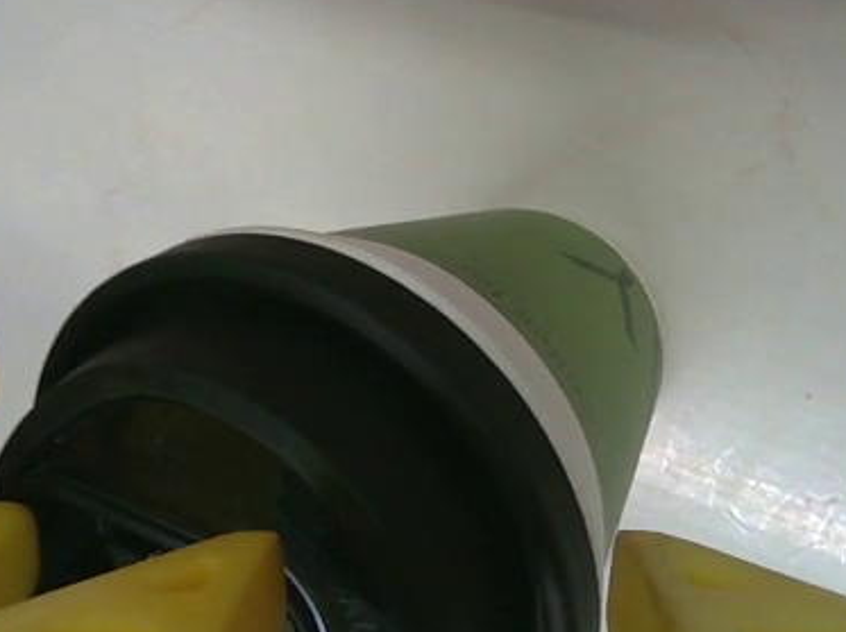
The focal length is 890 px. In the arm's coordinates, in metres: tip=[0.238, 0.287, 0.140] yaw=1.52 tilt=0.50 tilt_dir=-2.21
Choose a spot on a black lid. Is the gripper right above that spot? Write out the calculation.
Black lid: pixel (250, 381)
Going straight down, the gripper lands at: (458, 564)
Gap right in the picture ≈ -0.024 m
Gap up in the picture ≈ 0.019 m
Picture right, in the arm's axes = (cos(yaw), sin(yaw)) = (cos(1.52), sin(1.52)) = (0.051, 0.999)
Picture up, in the arm's axes = (-sin(yaw), cos(yaw)) = (-0.999, 0.051)
Move = gap right × picture right + gap up × picture up = -0.024 × (0.051, 0.999) + 0.019 × (-0.999, 0.051) = (-0.020, -0.023) m
Target = tip + move = (0.238, 0.287) + (-0.020, -0.023) = (0.218, 0.264) m
Length of the move = √((-0.020)² + (-0.023)²) = 0.030 m
Lined up (within 0.02 m)? 0.030 ≥ 0.02, so no
